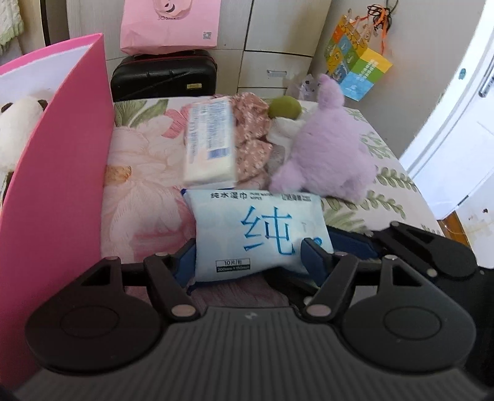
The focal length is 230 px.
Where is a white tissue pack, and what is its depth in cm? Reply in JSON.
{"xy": [247, 231], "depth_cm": 15.1}
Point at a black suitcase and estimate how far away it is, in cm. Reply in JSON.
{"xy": [187, 72], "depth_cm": 63.1}
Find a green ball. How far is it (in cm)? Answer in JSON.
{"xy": [285, 106], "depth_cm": 23.5}
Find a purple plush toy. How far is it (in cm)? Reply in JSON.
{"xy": [330, 162], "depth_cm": 17.6}
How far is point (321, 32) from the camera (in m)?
0.826
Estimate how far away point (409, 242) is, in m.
0.142
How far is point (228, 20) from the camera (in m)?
0.698
